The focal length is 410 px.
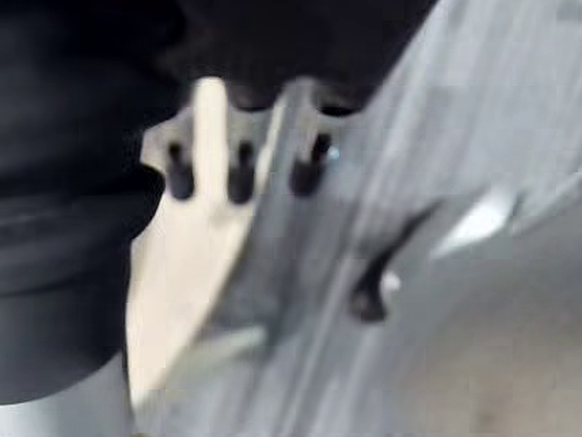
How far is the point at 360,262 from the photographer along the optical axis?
625 millimetres

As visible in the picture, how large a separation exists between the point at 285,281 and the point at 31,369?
590 millimetres

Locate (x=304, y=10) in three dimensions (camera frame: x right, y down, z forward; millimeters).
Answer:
(2, -33, 69)

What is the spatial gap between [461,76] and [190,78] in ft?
2.026

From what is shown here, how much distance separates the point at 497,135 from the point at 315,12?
0.596m

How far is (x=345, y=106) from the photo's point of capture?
12.3cm

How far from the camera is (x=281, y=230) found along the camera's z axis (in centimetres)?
65.3

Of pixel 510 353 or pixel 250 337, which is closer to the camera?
pixel 510 353

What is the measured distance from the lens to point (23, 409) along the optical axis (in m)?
0.068

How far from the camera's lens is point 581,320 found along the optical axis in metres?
0.151

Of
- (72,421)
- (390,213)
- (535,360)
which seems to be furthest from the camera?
(390,213)

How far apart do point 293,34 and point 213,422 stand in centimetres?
69.2

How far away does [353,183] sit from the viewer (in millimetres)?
632

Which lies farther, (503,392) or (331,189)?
(331,189)

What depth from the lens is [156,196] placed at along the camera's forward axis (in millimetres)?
70

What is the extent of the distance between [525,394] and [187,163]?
0.150 metres

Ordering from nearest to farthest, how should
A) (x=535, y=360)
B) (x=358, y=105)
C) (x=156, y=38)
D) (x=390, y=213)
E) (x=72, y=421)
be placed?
(x=156, y=38) < (x=72, y=421) < (x=358, y=105) < (x=535, y=360) < (x=390, y=213)

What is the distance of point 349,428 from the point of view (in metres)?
0.621

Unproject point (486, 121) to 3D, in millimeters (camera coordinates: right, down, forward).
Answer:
(258, -128, 601)

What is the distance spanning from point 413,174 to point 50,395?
59.4 centimetres

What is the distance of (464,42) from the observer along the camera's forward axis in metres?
0.611

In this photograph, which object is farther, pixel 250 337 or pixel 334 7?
pixel 250 337

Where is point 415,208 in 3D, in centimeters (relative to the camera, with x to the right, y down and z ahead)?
(17.4, -1.3, 61.2)
